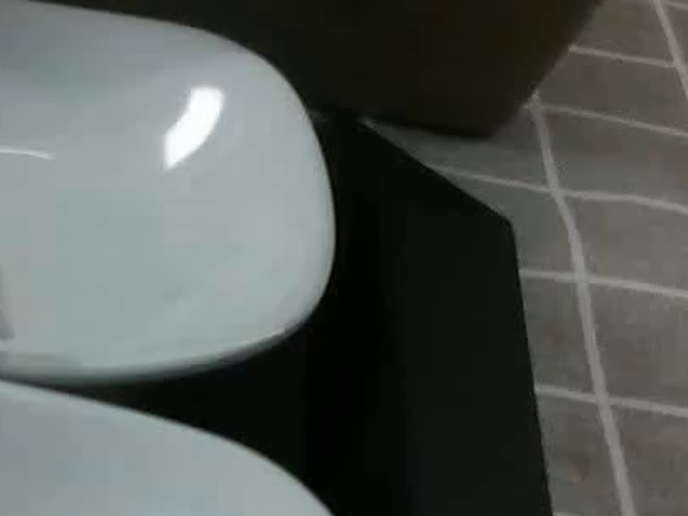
the spot at pixel (520,471) z distance from camera:
27.1 centimetres.
point-to-point distance the spot at pixel (19,17)–the spot at pixel (387,134):
10.5 centimetres.
estimated 3D distance, the spot at pixel (520,471) to the spot at pixel (166,240):
10.3 centimetres.
true distance the spot at pixel (105,130) to the spot at pixel (241,93):
3.3 centimetres.
the spot at pixel (105,130) z distance from camera:
35.3 centimetres.
the spot at pixel (387,134) vs the spot at pixel (9,176) nearer camera:
The spot at pixel (9,176).
depth reading for the spot at pixel (19,17):
35.4 centimetres.
the spot at pixel (241,93) depth:
35.1 centimetres.
